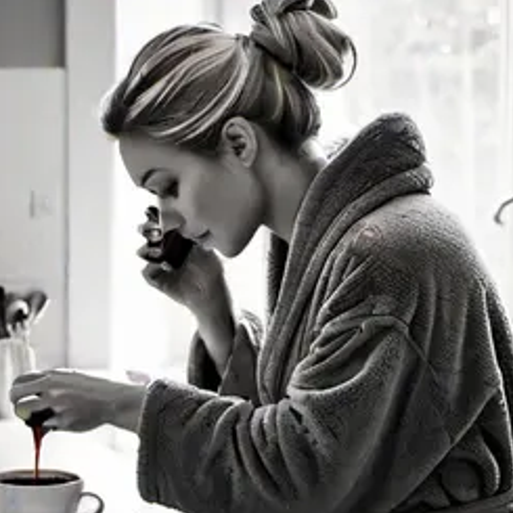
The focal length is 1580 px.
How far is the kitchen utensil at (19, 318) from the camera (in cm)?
286.5
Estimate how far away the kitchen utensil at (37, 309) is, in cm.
293.4
